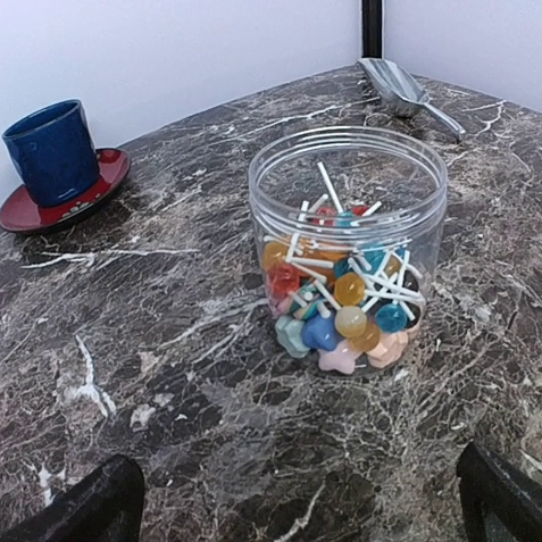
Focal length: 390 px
In the wrist-mounted camera's frame, is an up or a down shift needed to point at the jar?
up

How far ahead of the fingertips, in the direction they point, is the jar? Answer in mm.
around 78 millimeters

